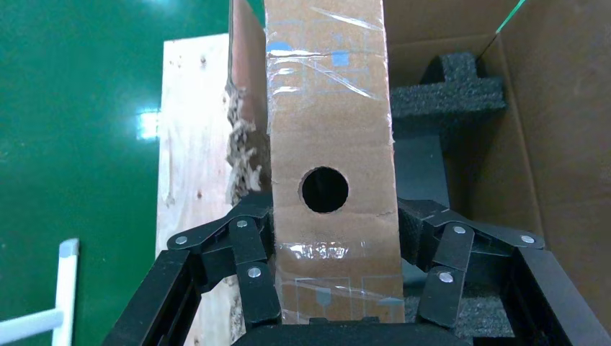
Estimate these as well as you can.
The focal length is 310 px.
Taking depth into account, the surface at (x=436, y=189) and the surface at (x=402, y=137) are 9.3cm apart.
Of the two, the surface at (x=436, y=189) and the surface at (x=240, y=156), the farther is the surface at (x=436, y=189).
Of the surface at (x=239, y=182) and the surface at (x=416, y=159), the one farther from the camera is the surface at (x=416, y=159).
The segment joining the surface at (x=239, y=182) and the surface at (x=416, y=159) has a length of 31.6cm.
